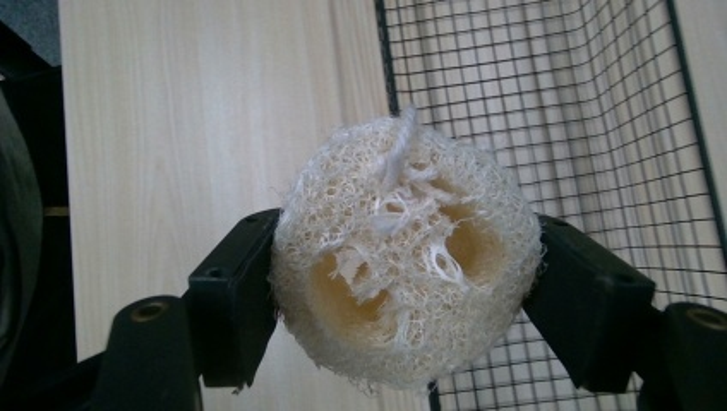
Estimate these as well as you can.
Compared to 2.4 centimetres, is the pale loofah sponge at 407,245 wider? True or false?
true
